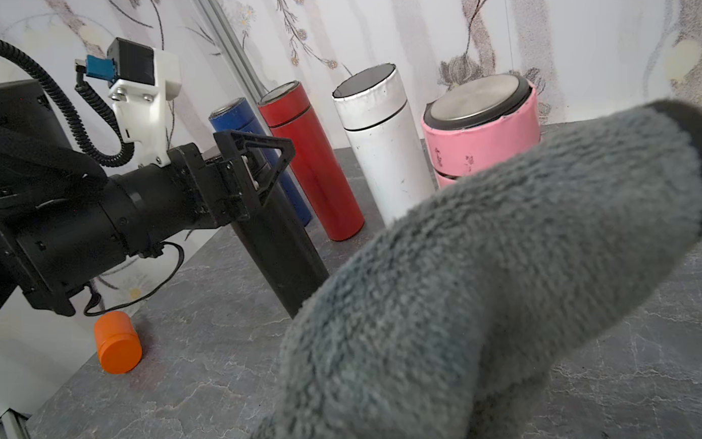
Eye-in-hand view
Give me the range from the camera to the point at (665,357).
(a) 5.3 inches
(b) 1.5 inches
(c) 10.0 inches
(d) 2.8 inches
c
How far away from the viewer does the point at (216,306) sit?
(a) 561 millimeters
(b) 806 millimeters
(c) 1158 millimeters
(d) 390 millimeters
a
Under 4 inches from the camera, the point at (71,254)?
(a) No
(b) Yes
a
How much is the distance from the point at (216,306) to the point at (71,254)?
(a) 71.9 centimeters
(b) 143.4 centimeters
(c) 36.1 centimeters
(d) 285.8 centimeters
c
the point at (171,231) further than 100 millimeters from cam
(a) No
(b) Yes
b
